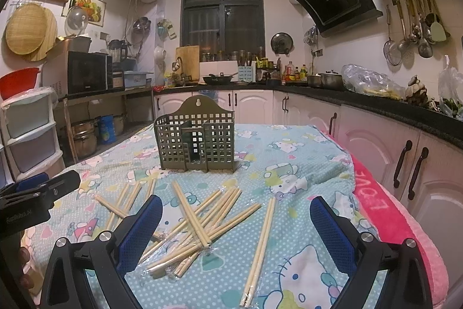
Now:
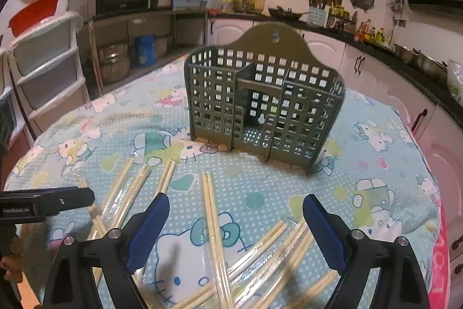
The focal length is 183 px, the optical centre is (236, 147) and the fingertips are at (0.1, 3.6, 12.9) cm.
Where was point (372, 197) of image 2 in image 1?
[279, 171]
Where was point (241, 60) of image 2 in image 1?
[182, 120]
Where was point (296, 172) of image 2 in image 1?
[225, 172]
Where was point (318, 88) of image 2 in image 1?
[227, 123]
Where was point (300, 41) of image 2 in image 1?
[212, 102]
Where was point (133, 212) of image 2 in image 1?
[135, 205]
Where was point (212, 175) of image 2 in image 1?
[177, 181]
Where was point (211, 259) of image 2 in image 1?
[183, 209]
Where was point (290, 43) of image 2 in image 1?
[207, 104]
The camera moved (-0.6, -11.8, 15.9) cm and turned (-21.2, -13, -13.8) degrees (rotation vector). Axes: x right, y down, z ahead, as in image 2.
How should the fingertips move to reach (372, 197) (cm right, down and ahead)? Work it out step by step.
Match in image 1: (279, 171)
Lens distortion: too large to triangulate
Estimated depth ≈ 18.5 cm
Right of the camera ≈ 17.9 cm
Down from the camera ≈ 6.5 cm
Offset = (right, down, depth) - fingertips = (17.9, 6.5, 18.5) - (0.1, 3.6, 12.9) = (17.8, 2.9, 5.6) cm
Between the fingers? no
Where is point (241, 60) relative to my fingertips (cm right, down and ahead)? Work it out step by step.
Match in image 1: (182, 120)
Lens distortion: too large to triangulate
Estimated depth ≈ 23.4 cm
Right of the camera ≈ 0.7 cm
Down from the camera ≈ -12.2 cm
Offset = (right, down, depth) - fingertips = (0.7, -12.2, 23.4) - (0.1, 3.6, 12.9) = (0.6, -15.8, 10.5) cm
Between the fingers? no
